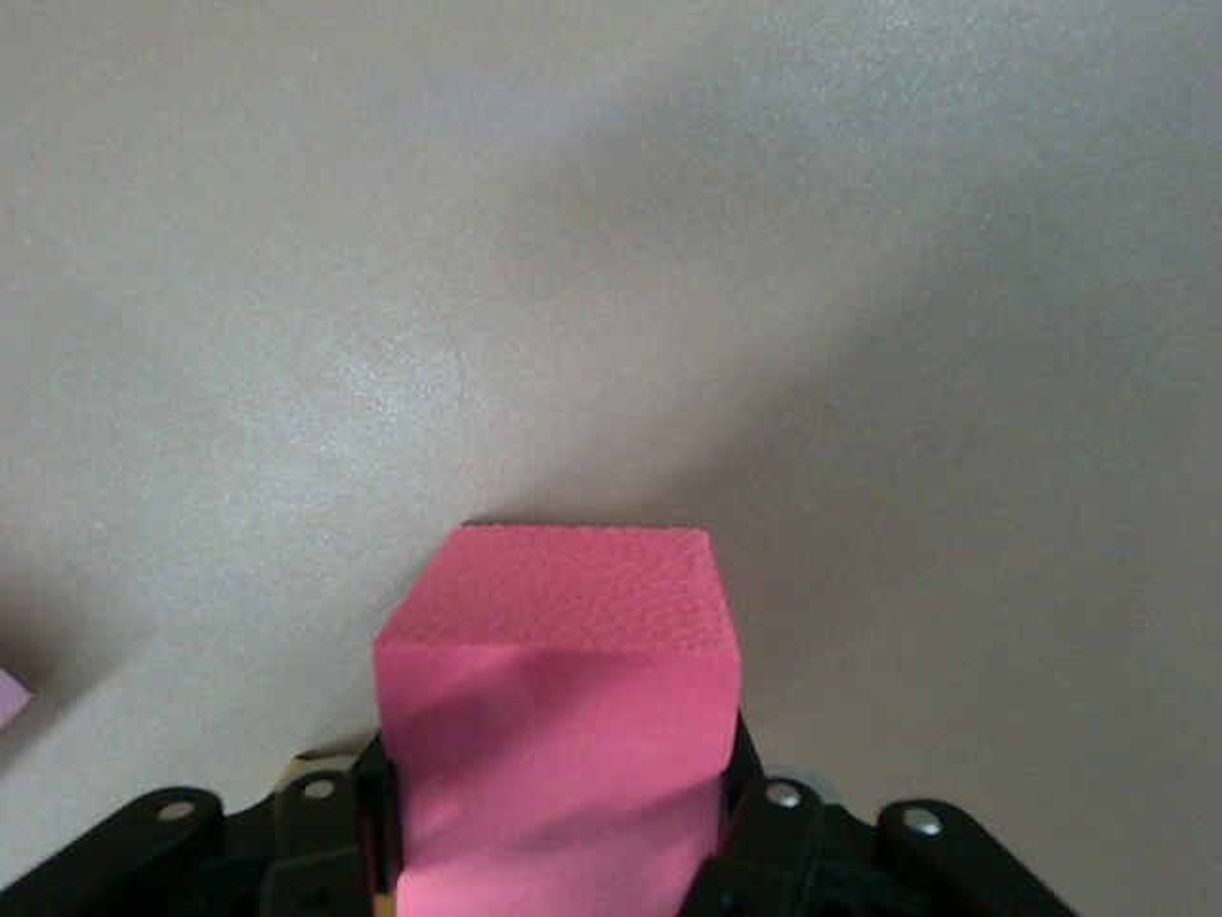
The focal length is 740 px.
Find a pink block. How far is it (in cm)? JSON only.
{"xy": [558, 667], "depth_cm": 12.0}
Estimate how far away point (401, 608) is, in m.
0.132
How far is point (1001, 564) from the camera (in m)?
0.179
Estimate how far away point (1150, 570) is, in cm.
17.9
